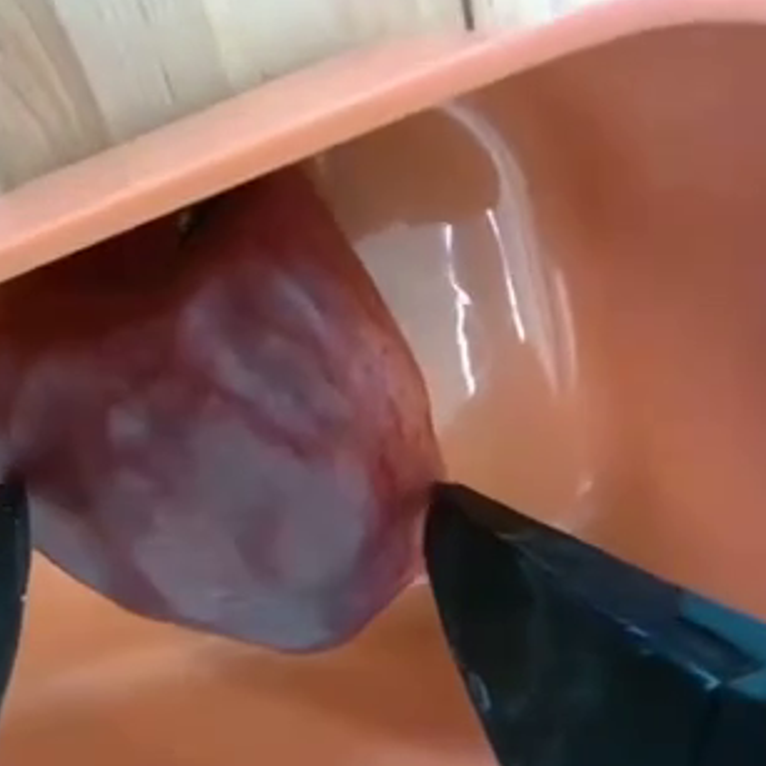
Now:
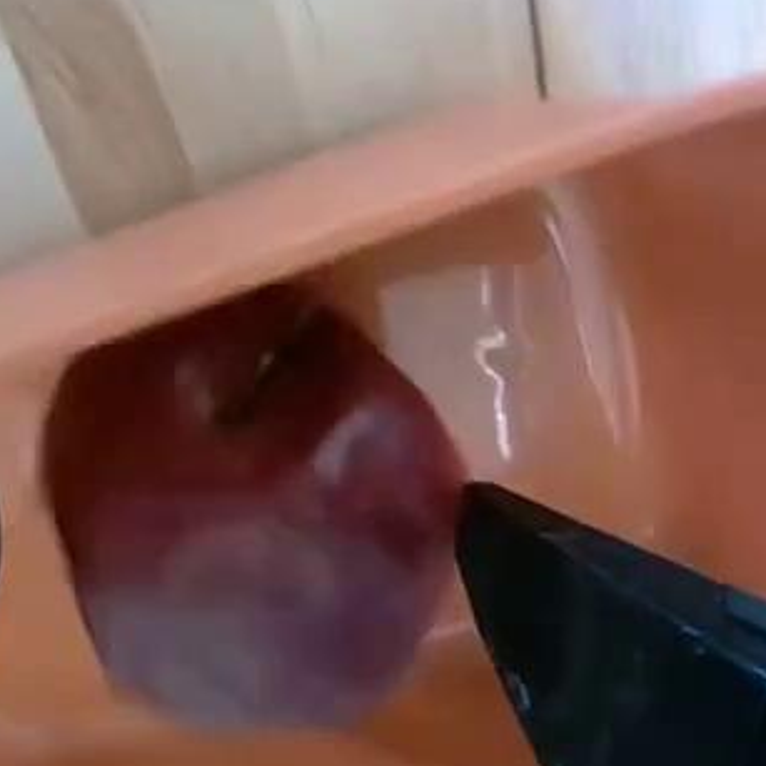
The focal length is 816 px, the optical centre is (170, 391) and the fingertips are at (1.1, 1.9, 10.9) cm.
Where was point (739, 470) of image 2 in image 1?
[670, 423]
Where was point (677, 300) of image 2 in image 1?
[609, 243]
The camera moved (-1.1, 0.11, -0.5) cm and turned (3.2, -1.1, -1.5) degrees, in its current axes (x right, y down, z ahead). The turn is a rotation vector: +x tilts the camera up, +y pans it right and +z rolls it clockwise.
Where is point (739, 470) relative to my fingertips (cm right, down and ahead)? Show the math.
Match in image 1: (670, 423)
Lens distortion: small
Corrected for the turn = (670, 423) rotated by (-3.2, 1.1, 1.5) degrees = (692, 483)
Shift in x = 692 - 739 = -47 px
Pixels from centre = 692 - 170 = 522 px
Depth = (focal length × move right - pixels from centre × move ahead) / shift = (816 × (-1.1) - 522 × (-0.5)) / (-47) = (-897.6 - (-261)) / (-47) = -636.6 / (-47) = 13.5 cm
Right of the camera = (x - centre x) × depth / focal length = (739 - 170) × 13.5 / 816 = 9.4 cm
Down from the camera = (y - centre y) × depth / focal length = (470 - 391) × 13.5 / 816 = 1.3 cm
From the fingertips = (right, down, depth) - fingertips = (9.4, 1.3, 13.5) - (1.1, 1.9, 10.9) = (8.3, -0.6, 2.6) cm
Between the fingers? no
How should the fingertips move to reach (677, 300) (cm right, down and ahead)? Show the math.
Match in image 1: (609, 243)
Lens distortion: small
Corrected for the turn = (609, 243) rotated by (-3.2, 1.1, 1.5) degrees = (629, 300)
Shift in x = 629 - 677 = -48 px
Pixels from centre = 629 - 170 = 459 px
Depth = (focal length × move right - pixels from centre × move ahead) / shift = (816 × (-1.1) - 459 × (-0.5)) / (-48) = (-897.6 - (-229.5)) / (-48) = -668.1 / (-48) = 13.9 cm
Right of the camera ≈ 8.8 cm
Down from the camera ≈ -1.6 cm
From the fingertips = (right, down, depth) - fingertips = (8.8, -1.6, 13.9) - (1.1, 1.9, 10.9) = (7.7, -3.5, 3.0) cm
Between the fingers? no
